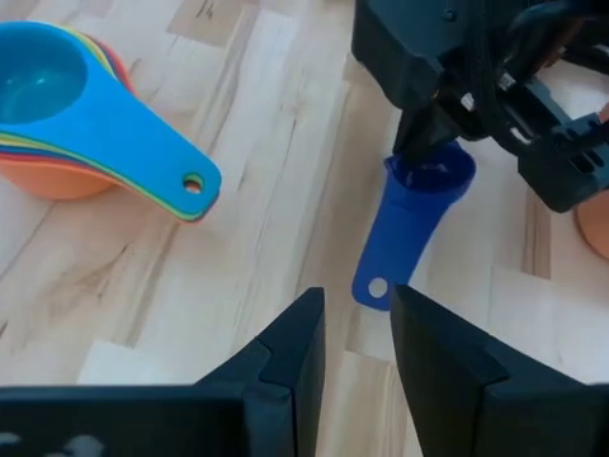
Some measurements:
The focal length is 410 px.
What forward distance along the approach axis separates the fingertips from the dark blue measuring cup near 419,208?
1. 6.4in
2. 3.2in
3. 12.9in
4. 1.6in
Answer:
1
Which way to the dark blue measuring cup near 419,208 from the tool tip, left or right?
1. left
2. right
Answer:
2
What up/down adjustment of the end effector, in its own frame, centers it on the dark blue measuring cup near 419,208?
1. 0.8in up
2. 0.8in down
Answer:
2
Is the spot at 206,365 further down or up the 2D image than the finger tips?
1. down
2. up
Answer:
1
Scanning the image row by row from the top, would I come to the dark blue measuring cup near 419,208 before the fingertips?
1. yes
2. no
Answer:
1
